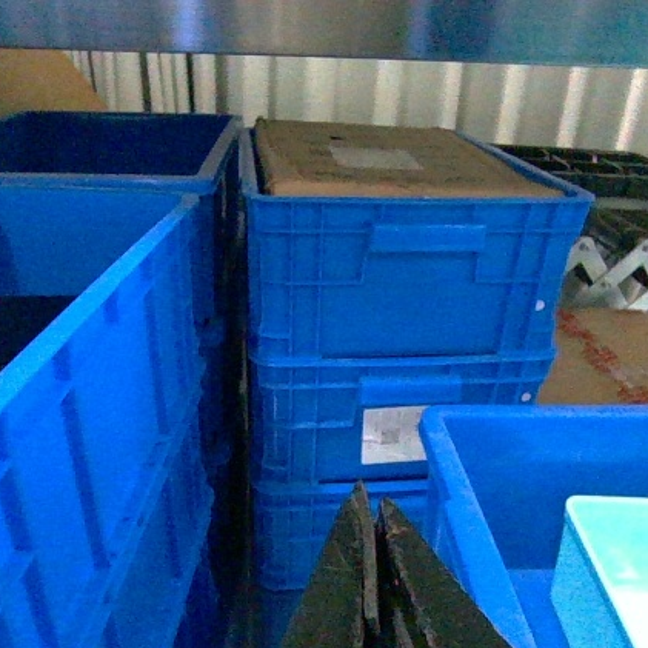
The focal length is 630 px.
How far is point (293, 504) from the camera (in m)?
0.688
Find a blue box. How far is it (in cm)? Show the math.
Position in the image: (353, 276)
Endpoints: (248, 245), (567, 258)
Span in pixels = √((567 − 248)² + (258 − 245)²) = 319 px
Actual span ≈ 30.0 cm
Distance from the camera = focal length × actual span / span in pixels = 630 × 30.0 / 319 = 59.2 cm
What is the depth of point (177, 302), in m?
0.496
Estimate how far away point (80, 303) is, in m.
0.322
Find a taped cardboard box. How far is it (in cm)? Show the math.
Position in the image: (325, 160)
Endpoints: (259, 156), (514, 170)
Span in pixels = √((514 − 259)² + (170 − 156)²) = 255 px
Actual span ≈ 28.2 cm
Distance from the camera = focal length × actual span / span in pixels = 630 × 28.2 / 255 = 69.7 cm
